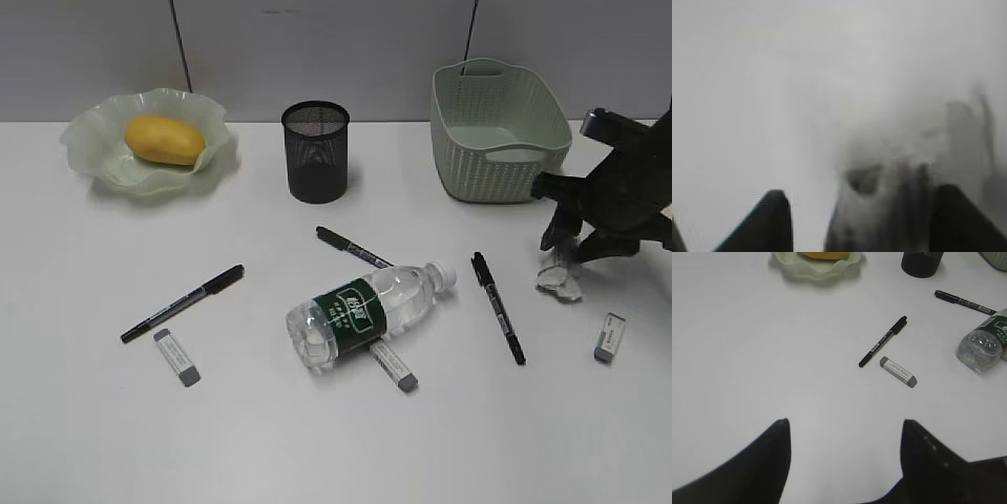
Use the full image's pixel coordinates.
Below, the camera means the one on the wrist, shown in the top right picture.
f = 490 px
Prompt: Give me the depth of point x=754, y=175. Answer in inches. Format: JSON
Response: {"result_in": 6.2}

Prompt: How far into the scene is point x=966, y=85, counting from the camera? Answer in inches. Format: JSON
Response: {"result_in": 5.2}

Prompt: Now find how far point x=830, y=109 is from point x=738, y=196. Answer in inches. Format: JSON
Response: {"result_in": 1.7}

